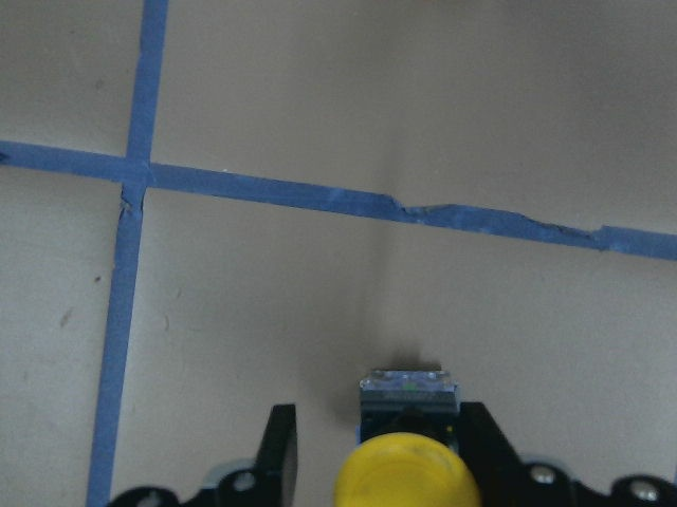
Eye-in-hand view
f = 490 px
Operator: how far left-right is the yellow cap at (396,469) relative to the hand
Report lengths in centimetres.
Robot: 0.3 cm to the right
